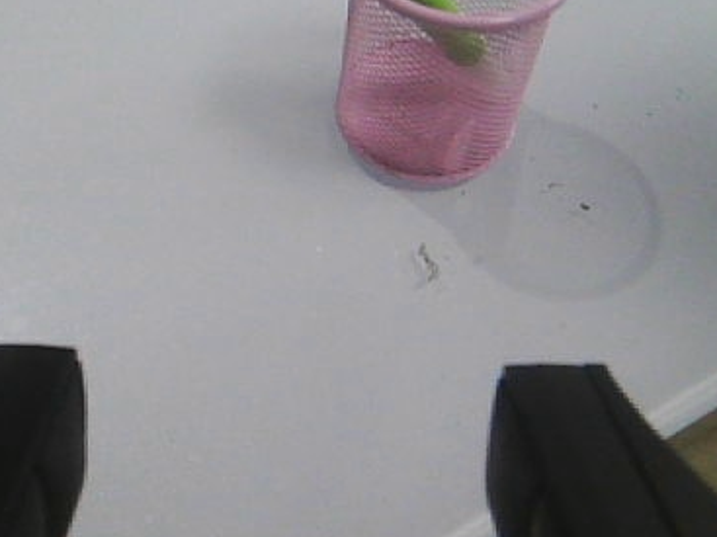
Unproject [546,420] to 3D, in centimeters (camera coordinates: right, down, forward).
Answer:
(1.9, 1.6, 10.2)

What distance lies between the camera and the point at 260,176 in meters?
0.410

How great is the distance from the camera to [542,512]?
0.313ft

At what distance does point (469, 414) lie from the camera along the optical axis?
361 millimetres

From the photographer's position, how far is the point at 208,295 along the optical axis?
1.241 feet

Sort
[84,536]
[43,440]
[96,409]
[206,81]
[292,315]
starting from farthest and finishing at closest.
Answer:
[206,81] > [292,315] > [96,409] > [84,536] > [43,440]

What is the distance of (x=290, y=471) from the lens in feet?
1.131

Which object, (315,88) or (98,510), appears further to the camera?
(315,88)

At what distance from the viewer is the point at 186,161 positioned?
1.351 ft

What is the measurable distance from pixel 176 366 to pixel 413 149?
0.429 feet

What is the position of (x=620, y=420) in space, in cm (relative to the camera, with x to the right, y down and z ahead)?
(2.7, 1.6, 10.3)

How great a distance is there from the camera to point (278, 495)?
0.340 m

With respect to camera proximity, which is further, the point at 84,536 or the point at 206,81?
the point at 206,81

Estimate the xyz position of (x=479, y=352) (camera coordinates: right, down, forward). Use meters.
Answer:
(0.046, 0.032, 0.375)

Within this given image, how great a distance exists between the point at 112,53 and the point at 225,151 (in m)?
0.080

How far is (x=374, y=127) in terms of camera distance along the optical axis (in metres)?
0.399

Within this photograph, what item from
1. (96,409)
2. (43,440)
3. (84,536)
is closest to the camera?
(43,440)

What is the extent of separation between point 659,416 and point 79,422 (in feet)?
0.975

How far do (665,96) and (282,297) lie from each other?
0.207 metres

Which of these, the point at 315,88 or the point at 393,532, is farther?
the point at 315,88

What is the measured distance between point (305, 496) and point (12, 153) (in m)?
0.196

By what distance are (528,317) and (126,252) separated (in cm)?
16.3

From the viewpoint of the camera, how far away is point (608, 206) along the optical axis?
0.415m
